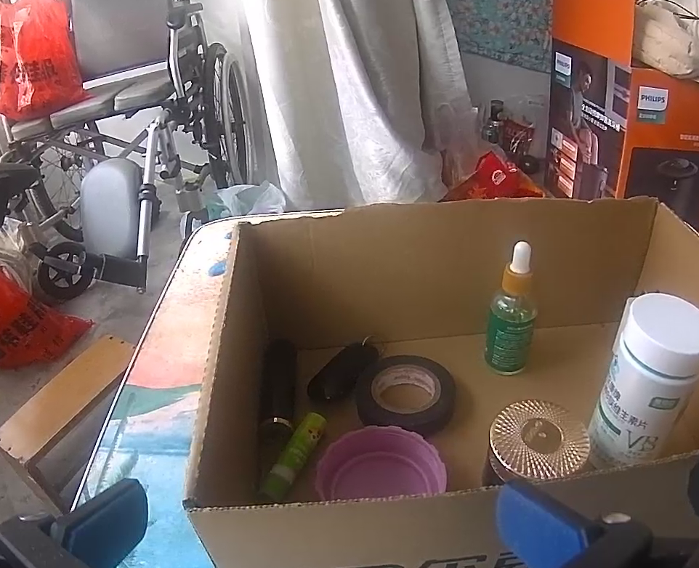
What's the z-distance of the glossy black oval fob located at (341, 371) from the camera? -> 15.2 inches
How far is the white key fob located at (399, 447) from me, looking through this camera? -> I can't find the white key fob in this picture.
What is the depth value of the slim lime-green plastic tube located at (294, 455)? -> 12.7 inches
what is distance of pixel (673, 136) to the camera -> 49.6 inches
